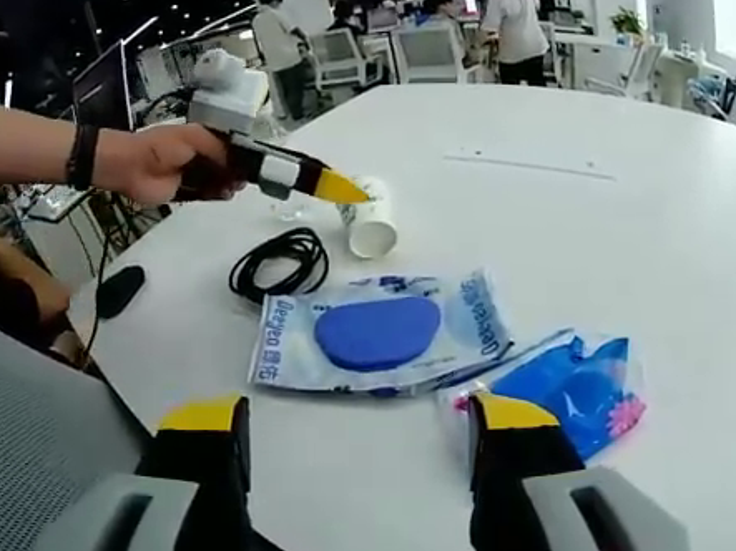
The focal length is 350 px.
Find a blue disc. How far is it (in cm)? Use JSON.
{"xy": [369, 336], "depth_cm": 28.8}
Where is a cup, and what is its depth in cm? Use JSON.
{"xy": [369, 219], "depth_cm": 35.7}
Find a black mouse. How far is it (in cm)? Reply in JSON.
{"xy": [122, 286], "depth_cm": 43.2}
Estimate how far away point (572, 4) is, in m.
3.43
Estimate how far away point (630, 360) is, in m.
0.21
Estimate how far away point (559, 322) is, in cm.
25.9
